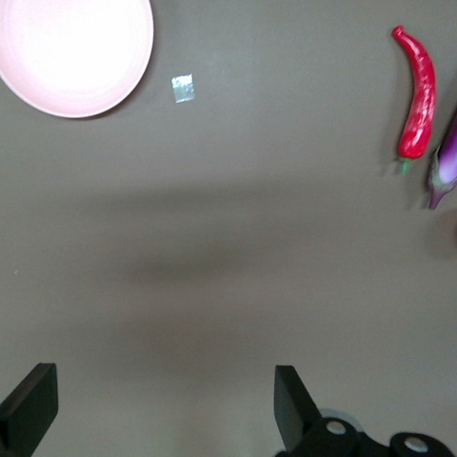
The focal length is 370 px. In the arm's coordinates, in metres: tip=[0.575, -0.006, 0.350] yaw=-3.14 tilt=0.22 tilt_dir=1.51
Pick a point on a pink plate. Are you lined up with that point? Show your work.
Pink plate: pixel (71, 56)
Going straight down, the gripper lands at: (186, 198)
Gap right in the picture ~ -0.137 m
Gap up in the picture ~ 0.181 m
Picture right, in the arm's axes = (cos(yaw), sin(yaw)) = (cos(-3.14), sin(-3.14)) = (-1.000, -0.002)
Picture up, in the arm's axes = (-sin(yaw), cos(yaw)) = (0.002, -1.000)
Move = gap right * picture right + gap up * picture up = -0.137 * (-1.000, -0.002) + 0.181 * (0.002, -1.000) = (0.137, -0.181) m
New position = tip + move = (0.575, -0.006) + (0.137, -0.181) = (0.712, -0.187) m
Distance to move = sqrt(0.137**2 + (-0.181)**2) = 0.227 m
Lined up (within 0.02 m)? 0.227 >= 0.02, so no
